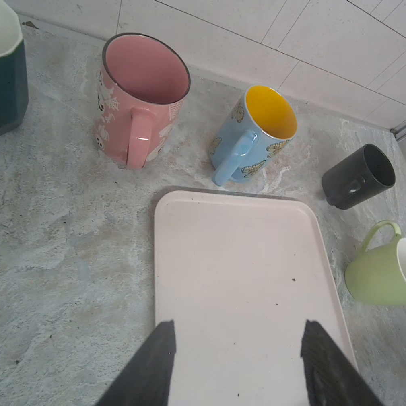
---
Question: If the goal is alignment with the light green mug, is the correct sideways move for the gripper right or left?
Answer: right

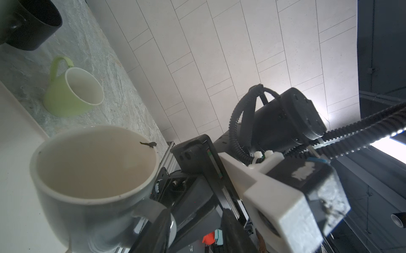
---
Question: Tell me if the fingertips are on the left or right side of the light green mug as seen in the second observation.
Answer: right

